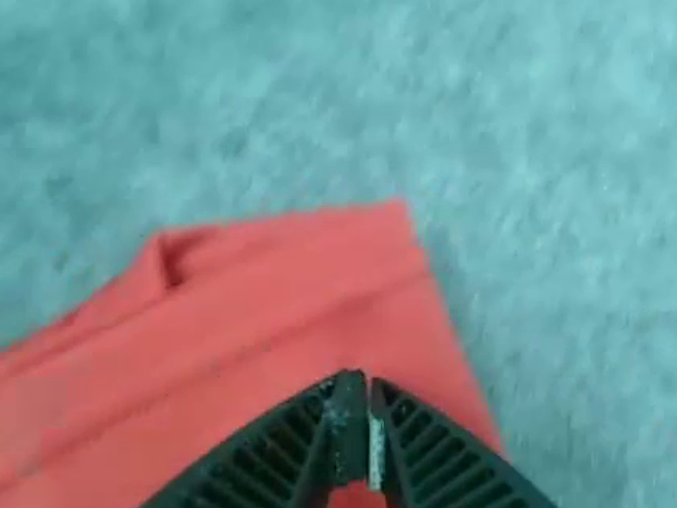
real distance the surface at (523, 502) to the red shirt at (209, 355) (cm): 8.1
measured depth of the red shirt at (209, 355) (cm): 15.5
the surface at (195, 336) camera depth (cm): 15.5
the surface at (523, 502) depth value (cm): 9.4
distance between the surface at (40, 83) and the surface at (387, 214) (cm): 8.2
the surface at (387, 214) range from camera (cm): 17.7
